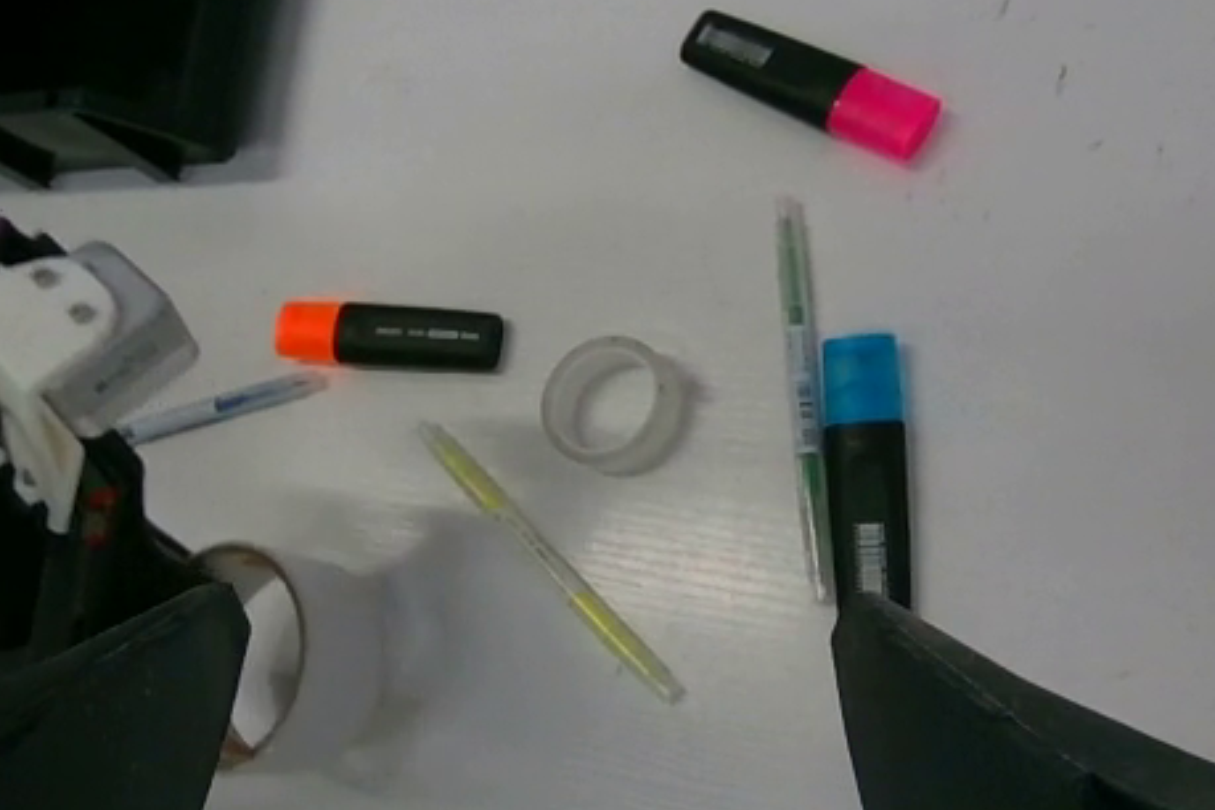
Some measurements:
For my lab report, what is the width of the pink-ended marker located at (x=819, y=88)? Reply in plain English.

To fit around the pink-ended marker located at (x=819, y=88), the fingers should spread 0.025 m.

Is it the pink-ended marker located at (x=819, y=88) or the blue-ended marker located at (x=289, y=387) that's closer to the camera? Reply in plain English.

Of the two, the pink-ended marker located at (x=819, y=88) and the blue-ended marker located at (x=289, y=387), the one nearest the camera is the pink-ended marker.

